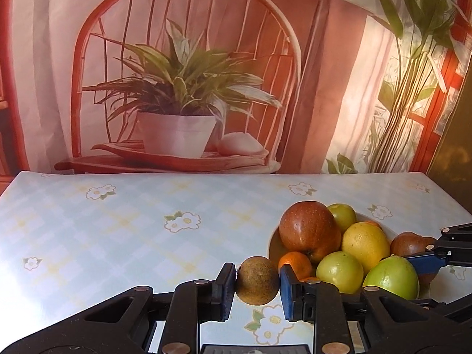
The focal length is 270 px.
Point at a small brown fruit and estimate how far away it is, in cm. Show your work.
Pixel: (257, 278)
Opposite edges: (257, 256), (257, 305)
Apparent span = 305 - 256 = 49 px
Physical span: about 2.8 cm
Distance from the camera = focal length * physical span / apparent span = 270 * 2.8 / 49 = 15.4 cm
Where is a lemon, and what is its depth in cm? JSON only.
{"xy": [364, 241], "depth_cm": 25.8}
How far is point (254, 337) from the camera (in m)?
0.214
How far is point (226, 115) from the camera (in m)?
0.464
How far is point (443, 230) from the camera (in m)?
0.197
